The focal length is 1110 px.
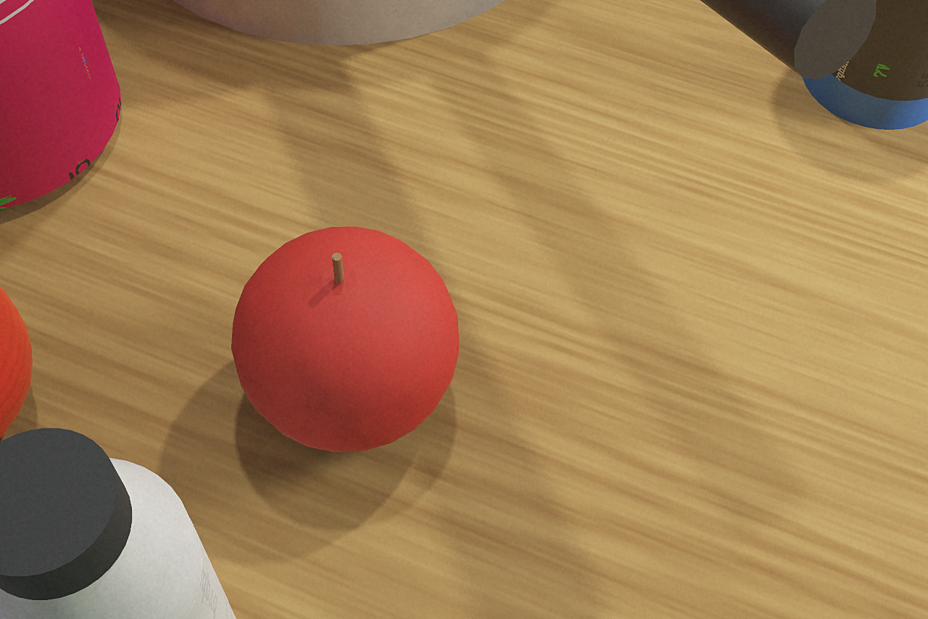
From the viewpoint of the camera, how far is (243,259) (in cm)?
36.5

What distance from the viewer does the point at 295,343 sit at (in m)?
0.285

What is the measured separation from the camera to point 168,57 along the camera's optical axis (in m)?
0.415

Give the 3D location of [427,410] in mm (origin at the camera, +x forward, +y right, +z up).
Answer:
(305, -10, -28)

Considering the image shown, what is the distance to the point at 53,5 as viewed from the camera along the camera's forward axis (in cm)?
33.0

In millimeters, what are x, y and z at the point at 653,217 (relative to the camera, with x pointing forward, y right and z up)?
(379, 65, 31)

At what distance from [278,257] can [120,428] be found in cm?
7.7

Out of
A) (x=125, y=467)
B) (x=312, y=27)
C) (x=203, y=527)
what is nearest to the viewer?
(x=125, y=467)

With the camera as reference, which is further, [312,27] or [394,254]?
[312,27]

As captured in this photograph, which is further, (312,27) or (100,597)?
(312,27)

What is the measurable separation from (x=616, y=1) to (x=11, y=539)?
32.0 cm

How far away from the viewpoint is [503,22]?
1.410ft

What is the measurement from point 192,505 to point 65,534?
0.114 metres

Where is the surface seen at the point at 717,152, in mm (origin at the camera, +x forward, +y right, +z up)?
(396, 90, 56)

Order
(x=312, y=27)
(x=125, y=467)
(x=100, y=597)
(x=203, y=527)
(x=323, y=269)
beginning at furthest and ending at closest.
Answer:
(x=312, y=27) → (x=203, y=527) → (x=323, y=269) → (x=125, y=467) → (x=100, y=597)

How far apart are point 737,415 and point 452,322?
97mm

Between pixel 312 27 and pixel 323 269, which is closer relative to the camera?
pixel 323 269

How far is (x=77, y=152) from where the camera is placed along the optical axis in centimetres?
37.0

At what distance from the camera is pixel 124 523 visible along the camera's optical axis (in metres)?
0.215

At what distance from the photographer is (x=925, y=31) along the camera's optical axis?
36.5cm

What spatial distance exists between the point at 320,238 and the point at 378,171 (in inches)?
3.54

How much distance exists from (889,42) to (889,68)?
1.1 cm

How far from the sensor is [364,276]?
29.1 cm
